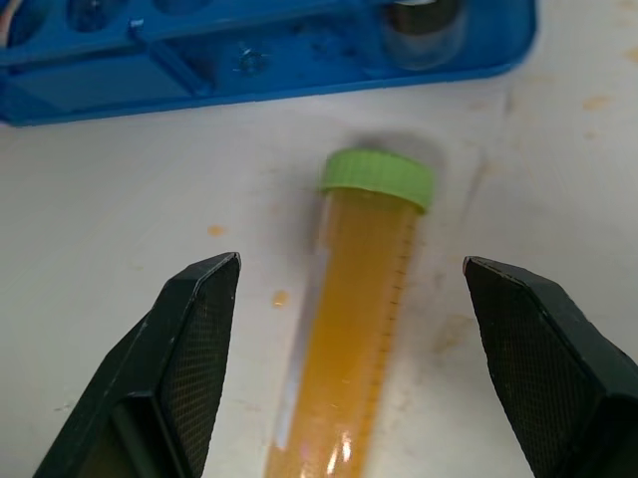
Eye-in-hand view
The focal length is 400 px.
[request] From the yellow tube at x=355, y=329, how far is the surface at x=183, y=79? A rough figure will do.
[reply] Approx. 12 cm
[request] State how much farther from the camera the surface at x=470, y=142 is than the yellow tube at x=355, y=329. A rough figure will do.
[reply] Approx. 2 cm
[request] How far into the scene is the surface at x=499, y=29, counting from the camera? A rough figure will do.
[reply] Approx. 13 cm
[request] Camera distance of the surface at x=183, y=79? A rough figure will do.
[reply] Approx. 16 cm
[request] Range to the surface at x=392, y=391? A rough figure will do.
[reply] Approx. 13 cm
